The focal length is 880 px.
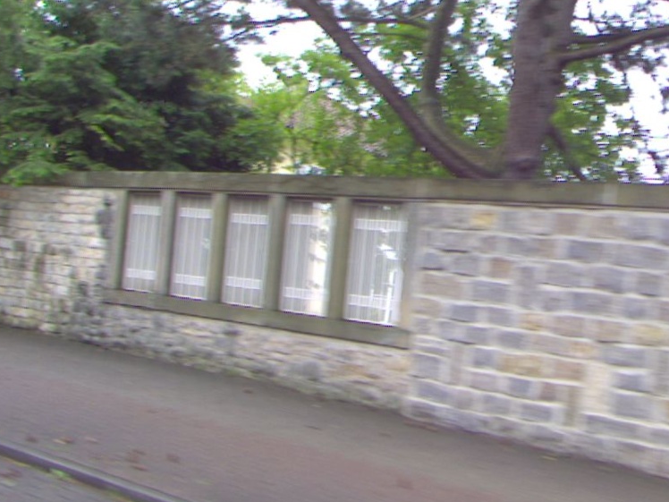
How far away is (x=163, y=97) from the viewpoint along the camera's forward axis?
15.8 meters

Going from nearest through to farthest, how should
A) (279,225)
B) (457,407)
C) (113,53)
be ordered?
(457,407), (279,225), (113,53)

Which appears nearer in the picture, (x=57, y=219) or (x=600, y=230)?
(x=600, y=230)

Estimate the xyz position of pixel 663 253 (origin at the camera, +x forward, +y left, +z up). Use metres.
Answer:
(6.91, -2.67, 0.00)

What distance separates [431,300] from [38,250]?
6860mm

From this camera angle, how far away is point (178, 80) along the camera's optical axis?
585 inches

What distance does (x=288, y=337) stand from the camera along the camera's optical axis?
986 centimetres

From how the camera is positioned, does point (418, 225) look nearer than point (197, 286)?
Yes

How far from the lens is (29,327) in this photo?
13309 mm

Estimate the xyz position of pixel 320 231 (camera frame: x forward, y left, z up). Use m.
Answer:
(9.81, 0.12, 0.19)

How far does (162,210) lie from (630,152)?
8398 mm

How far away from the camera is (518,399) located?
772 cm

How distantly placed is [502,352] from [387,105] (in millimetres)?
3659

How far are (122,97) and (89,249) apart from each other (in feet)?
11.6

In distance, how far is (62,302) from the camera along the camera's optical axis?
42.0 ft

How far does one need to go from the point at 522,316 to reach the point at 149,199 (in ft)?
19.4

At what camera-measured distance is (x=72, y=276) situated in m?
12.7

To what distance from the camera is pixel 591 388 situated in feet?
23.7

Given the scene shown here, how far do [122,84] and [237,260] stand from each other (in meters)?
5.57

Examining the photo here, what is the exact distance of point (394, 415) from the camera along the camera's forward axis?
8.68m

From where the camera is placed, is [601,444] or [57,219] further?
[57,219]

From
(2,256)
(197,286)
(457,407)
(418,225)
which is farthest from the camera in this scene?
(2,256)

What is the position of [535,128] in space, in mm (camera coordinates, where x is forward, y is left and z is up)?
(9847, -2249, 1344)
